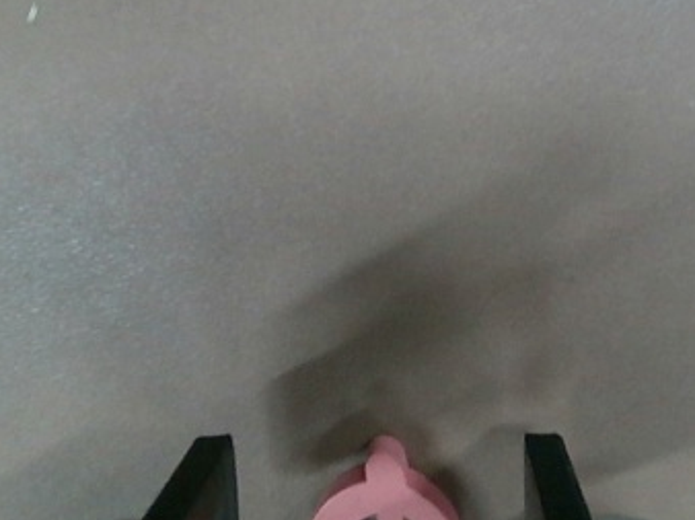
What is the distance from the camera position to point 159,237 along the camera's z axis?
0.168 metres

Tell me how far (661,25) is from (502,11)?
30mm

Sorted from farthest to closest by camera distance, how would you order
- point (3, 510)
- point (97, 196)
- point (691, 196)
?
point (3, 510)
point (97, 196)
point (691, 196)

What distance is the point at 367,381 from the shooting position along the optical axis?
169mm

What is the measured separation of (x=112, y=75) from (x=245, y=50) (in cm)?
2.8

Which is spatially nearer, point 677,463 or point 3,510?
point 677,463

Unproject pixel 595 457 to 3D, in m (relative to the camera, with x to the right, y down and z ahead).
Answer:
(0.052, 0.041, 0.165)

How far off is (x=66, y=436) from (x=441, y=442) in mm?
82

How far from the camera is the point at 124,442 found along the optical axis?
182 mm

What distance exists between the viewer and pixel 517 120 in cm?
14.9

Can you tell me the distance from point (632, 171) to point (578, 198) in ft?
0.037

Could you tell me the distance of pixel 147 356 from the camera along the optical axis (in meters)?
0.175

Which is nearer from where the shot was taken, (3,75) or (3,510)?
(3,75)

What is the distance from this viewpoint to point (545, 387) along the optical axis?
0.534ft

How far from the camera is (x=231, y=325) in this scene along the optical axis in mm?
170

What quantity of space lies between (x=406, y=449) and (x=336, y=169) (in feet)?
0.200

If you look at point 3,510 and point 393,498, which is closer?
point 393,498

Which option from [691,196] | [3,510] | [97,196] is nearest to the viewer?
[691,196]

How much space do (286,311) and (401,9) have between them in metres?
0.065

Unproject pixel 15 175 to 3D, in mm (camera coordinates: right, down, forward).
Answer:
(-67, -18, 169)

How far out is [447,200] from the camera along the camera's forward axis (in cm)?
15.5

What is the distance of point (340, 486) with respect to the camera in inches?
6.79

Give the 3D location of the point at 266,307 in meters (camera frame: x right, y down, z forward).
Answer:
(-0.016, 0.009, 0.168)
